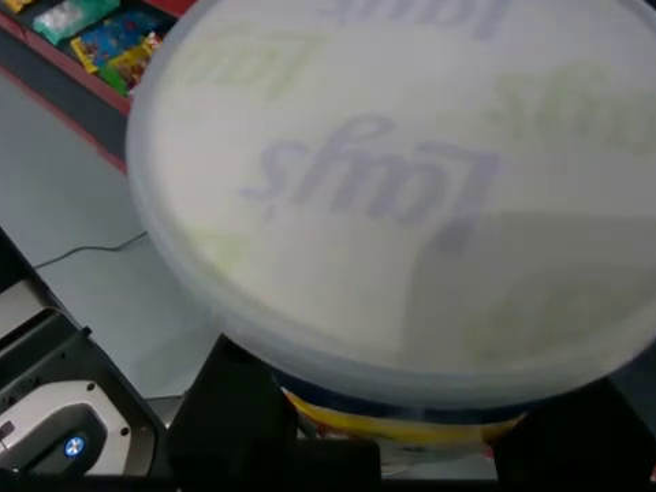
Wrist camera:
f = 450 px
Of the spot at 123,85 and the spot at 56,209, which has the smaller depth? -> the spot at 123,85
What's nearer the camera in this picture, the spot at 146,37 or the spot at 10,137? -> the spot at 146,37
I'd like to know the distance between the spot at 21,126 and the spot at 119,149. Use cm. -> 59 centimeters
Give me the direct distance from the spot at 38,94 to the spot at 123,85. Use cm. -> 90 centimeters
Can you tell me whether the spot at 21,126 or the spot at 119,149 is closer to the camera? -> the spot at 119,149
